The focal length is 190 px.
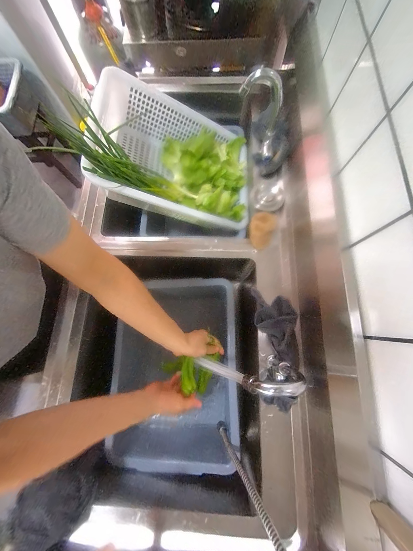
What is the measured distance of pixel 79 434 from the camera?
12.39 inches

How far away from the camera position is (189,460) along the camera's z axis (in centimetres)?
45.6

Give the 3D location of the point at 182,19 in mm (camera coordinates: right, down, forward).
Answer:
(-80, -871, 660)

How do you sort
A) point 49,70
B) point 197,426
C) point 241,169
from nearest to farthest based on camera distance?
point 197,426 < point 241,169 < point 49,70

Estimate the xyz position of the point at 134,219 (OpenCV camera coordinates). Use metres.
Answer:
(-0.215, -0.166, 0.577)

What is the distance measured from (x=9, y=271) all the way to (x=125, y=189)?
0.980 feet

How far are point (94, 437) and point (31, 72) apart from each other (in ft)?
5.543

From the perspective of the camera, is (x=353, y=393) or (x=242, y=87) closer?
(x=242, y=87)

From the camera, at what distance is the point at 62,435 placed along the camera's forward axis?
303mm

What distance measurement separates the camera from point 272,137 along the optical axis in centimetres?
50.1

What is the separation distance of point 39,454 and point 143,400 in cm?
15.6

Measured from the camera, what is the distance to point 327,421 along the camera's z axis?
0.364 meters

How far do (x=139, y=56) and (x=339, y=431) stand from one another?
4.657 ft

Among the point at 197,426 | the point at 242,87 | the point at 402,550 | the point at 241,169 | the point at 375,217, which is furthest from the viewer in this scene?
the point at 241,169

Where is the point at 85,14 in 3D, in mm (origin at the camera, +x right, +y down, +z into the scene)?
(-652, -1411, 1048)

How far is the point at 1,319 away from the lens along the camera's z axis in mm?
213

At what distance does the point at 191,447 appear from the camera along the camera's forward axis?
0.490m

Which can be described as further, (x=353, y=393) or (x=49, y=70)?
(x=49, y=70)

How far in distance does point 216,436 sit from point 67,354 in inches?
16.61

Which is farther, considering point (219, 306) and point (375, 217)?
point (219, 306)

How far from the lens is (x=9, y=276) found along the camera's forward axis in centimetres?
21.0

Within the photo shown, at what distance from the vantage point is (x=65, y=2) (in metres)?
1.131

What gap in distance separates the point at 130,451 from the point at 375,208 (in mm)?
769
